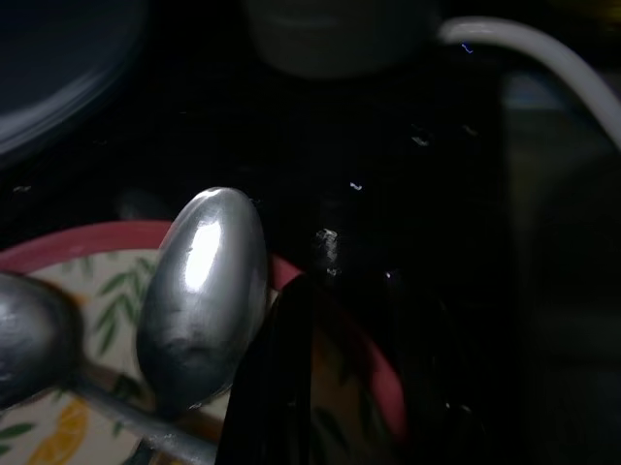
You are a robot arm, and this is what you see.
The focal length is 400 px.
More than 30 cm between the camera and the metal spoon at (205,291)? Answer yes or no.
=> no
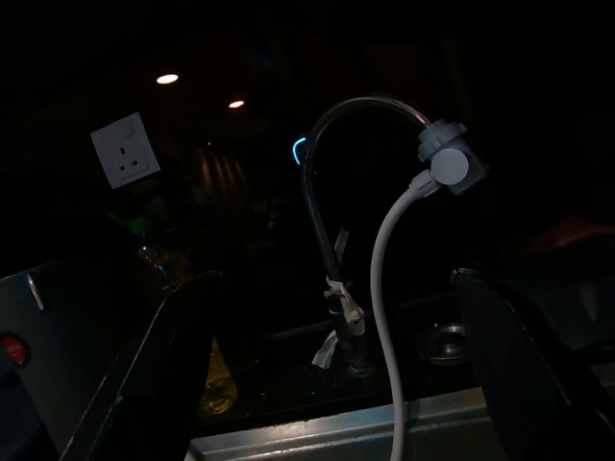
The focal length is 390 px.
More than 100 cm between the camera and the tap at (320,230)? Answer yes or no.
=> no
